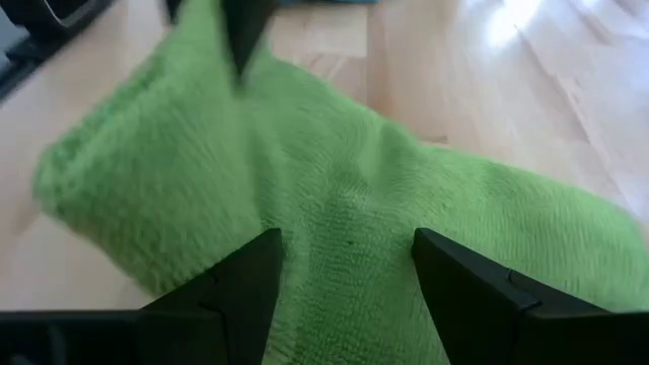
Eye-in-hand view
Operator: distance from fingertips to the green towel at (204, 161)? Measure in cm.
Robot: 5.3cm.
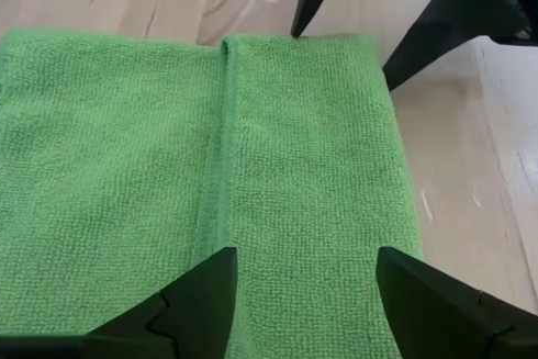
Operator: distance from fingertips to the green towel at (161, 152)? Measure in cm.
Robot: 10.6cm.
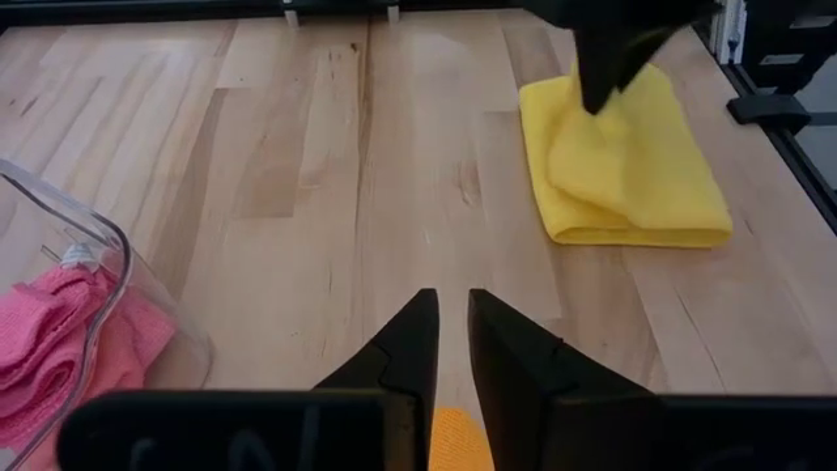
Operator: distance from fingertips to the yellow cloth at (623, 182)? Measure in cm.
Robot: 21.1cm.
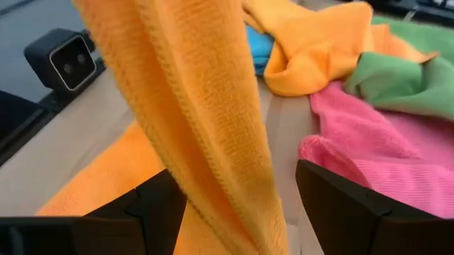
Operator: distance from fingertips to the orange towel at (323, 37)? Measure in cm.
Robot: 23.5cm.
